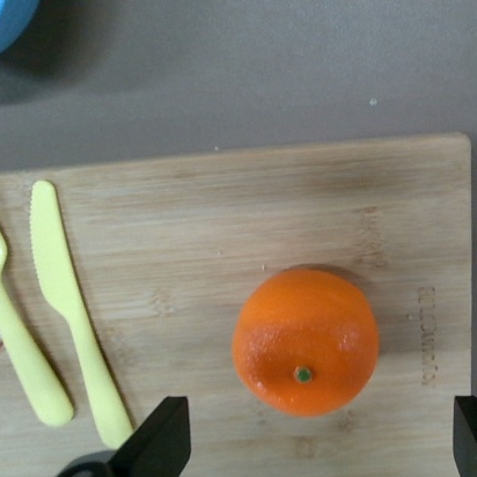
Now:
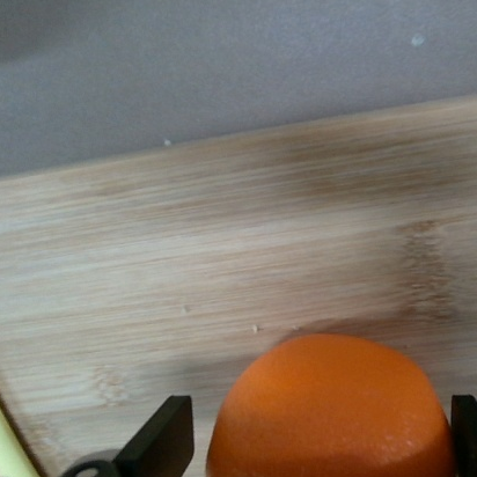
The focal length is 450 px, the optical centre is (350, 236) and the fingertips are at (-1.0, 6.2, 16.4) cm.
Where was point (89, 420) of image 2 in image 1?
[145, 326]
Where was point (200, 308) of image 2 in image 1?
[230, 252]
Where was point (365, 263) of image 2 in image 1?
[334, 230]
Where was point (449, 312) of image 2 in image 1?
[383, 263]
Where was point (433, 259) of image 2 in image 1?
[374, 230]
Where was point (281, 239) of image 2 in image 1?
[285, 212]
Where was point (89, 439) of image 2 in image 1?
[143, 339]
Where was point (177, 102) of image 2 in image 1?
[226, 125]
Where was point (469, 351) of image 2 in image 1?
[394, 289]
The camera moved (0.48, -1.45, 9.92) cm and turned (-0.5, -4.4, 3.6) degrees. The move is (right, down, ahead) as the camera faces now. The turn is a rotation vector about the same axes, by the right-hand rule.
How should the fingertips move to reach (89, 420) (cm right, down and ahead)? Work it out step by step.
Same point in image 1: (145, 326)
Lens distortion: small
Corrected for the turn = (145, 326) rotated by (0.5, 4.4, -3.6) degrees = (191, 330)
Parallax in x = 191 − 89 = 102 px
Pixels from centre = 191 − 350 = -159 px
Depth = (focal length × move right − pixels from centre × move ahead) ÷ parallax = (450 × 0.48 − (-159) × 9.92) ÷ 102 = (216 − (-1577.28)) ÷ 102 = 1793.28 ÷ 102 = 17.6 cm
Right of the camera = (x − centre x) × depth ÷ focal length = (89 − 350) × 17.6 ÷ 450 = -10.2 cm
Down from the camera = (y − centre y) × depth ÷ focal length = (420 − 236) × 17.6 ÷ 450 = 7.2 cm
Offset = (right, down, depth) − fingertips = (-10.2, 7.2, 17.6) − (-1.0, 6.2, 16.4) = (-9.2, 1.0, 1.2) cm
If I closed now, would that point be between the fingertips? no
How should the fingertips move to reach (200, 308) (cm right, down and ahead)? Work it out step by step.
Same point in image 1: (230, 252)
Lens distortion: small
Corrected for the turn = (230, 252) rotated by (0.5, 4.4, -3.6) degrees = (267, 254)
Parallax in x = 267 − 200 = 67 px
Pixels from centre = 267 − 350 = -83 px
Depth = (focal length × move right − pixels from centre × move ahead) ÷ parallax = (450 × 0.48 − (-83) × 9.92) ÷ 67 = (216 − (-823.36)) ÷ 67 = 1039.36 ÷ 67 = 15.5 cm
Right of the camera = (x − centre x) × depth ÷ focal length = (200 − 350) × 15.5 ÷ 450 = -5.2 cm
Down from the camera = (y − centre y) × depth ÷ focal length = (308 − 236) × 15.5 ÷ 450 = 2.5 cm
Offset = (right, down, depth) − fingertips = (-5.2, 2.5, 15.5) − (-1.0, 6.2, 16.4) = (-4.2, -3.7, -0.9) cm
If I closed now, would that point be between the fingertips? no
